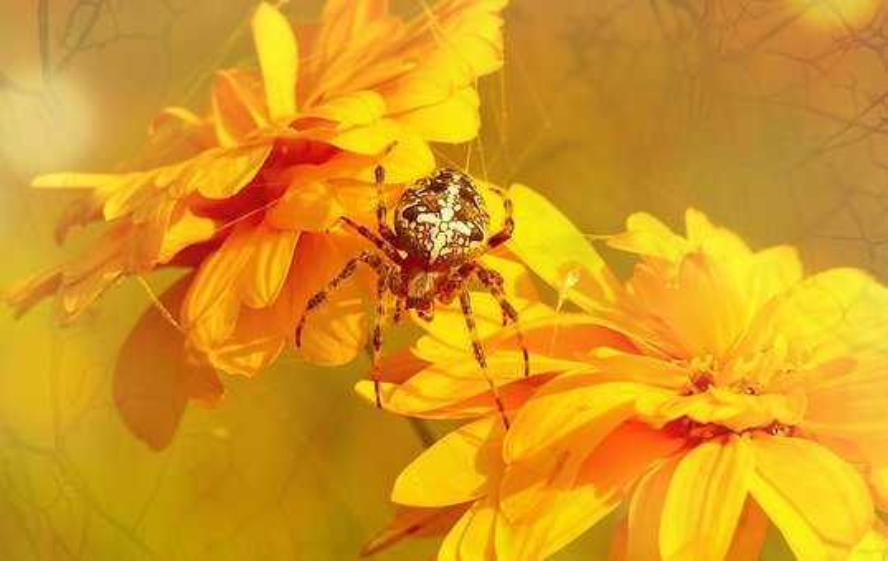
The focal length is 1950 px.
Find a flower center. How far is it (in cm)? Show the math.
Pixel: (736, 396)
Endpoints: (662, 408), (801, 391)
Span in the image = √((801 − 662)² + (408 − 391)²) = 140 px
Real span ≈ 1.4 cm
Depth = focal length × real span / span in the image = 1950 × 1.4 / 140 = 19.5 cm
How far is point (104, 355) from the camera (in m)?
0.22
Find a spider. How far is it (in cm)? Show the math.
Pixel: (431, 259)
Endpoints: (378, 405), (444, 170)
Span in the image = √((444 − 378)² + (405 − 170)²) = 244 px
Real span ≈ 2.5 cm
Depth = focal length × real span / span in the image = 1950 × 2.5 / 244 = 20.0 cm
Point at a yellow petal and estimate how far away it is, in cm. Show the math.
Pixel: (467, 380)
Endpoints: (392, 398), (581, 363)
Span in the image = √((581 − 392)² + (398 − 363)²) = 192 px
Real span ≈ 2.0 cm
Depth = focal length × real span / span in the image = 1950 × 2.0 / 192 = 20.3 cm
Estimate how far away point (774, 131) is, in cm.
20.9
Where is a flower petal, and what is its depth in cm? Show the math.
Pixel: (159, 375)
Endpoints: (152, 447), (180, 279)
Span in the image = √((180 − 152)² + (447 − 279)²) = 170 px
Real span ≈ 1.9 cm
Depth = focal length × real span / span in the image = 1950 × 1.9 / 170 = 21.8 cm
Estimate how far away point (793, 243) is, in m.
0.20
